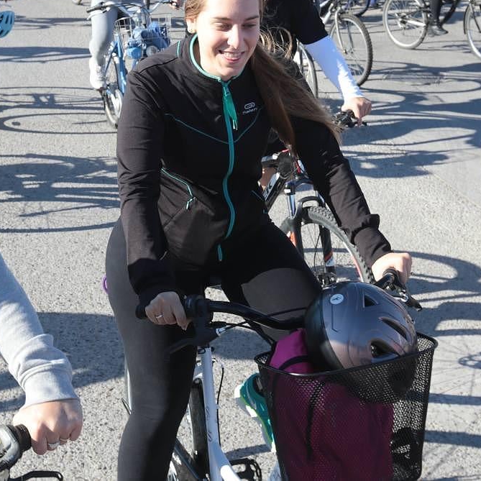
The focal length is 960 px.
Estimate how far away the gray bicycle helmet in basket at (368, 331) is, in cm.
210.5
